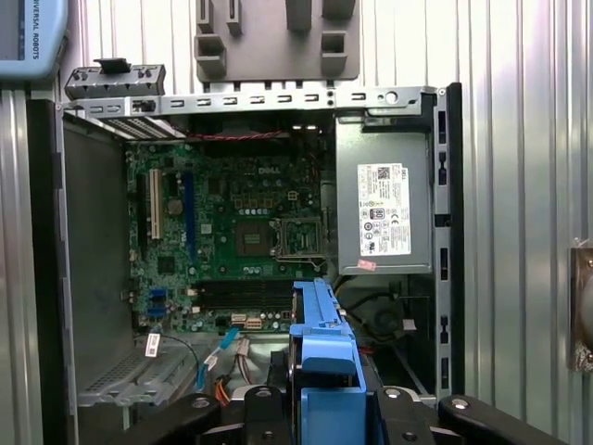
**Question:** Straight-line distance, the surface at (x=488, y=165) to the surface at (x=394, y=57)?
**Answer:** 7.1 in

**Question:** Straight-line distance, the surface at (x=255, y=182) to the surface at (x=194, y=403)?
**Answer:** 14.5 in

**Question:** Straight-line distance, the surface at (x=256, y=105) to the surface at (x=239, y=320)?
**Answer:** 10.6 in

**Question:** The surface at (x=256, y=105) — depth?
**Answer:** 11.6 in

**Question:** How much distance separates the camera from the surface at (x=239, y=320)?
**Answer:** 17.9 in

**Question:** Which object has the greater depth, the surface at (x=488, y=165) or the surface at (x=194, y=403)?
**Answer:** the surface at (x=488, y=165)

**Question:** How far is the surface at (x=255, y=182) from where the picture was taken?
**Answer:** 17.9 in

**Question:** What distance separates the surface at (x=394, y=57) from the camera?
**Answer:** 18.2 in

